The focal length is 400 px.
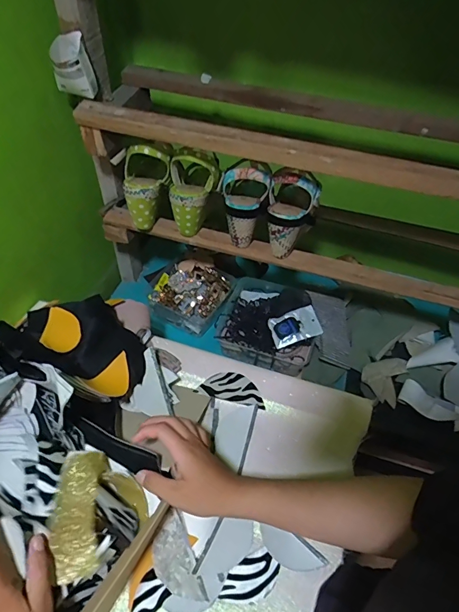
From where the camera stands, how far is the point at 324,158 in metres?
0.555

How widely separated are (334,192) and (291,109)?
182 mm

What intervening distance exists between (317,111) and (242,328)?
424 mm

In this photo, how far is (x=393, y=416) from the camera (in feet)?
2.496

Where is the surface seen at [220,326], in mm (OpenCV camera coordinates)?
(-19, 45, 861)

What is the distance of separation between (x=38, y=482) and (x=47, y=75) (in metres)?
0.563

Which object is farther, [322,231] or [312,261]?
[322,231]

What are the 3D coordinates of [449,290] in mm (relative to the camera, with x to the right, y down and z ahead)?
(352, -24, 642)

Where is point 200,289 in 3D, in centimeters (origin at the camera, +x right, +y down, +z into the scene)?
(-6.4, -3.7, 88.4)

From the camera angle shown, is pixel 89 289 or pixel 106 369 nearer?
pixel 106 369

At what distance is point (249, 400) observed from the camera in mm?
640

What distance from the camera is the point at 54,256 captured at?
77.6cm

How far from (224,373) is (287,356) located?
0.199m

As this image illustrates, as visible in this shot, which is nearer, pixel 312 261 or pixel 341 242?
pixel 312 261

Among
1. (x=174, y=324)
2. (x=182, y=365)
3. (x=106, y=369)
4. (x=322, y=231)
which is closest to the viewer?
(x=106, y=369)

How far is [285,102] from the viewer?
25.21 inches

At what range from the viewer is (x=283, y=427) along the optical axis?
617mm

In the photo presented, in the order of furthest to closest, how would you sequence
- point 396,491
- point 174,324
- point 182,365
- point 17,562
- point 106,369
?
point 174,324 > point 182,365 > point 106,369 > point 396,491 > point 17,562

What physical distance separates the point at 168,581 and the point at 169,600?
0.72 inches

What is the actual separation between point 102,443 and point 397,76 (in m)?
0.738

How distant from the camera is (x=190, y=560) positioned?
0.503m

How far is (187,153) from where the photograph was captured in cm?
63.4

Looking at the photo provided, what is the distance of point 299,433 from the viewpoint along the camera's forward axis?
61.2cm
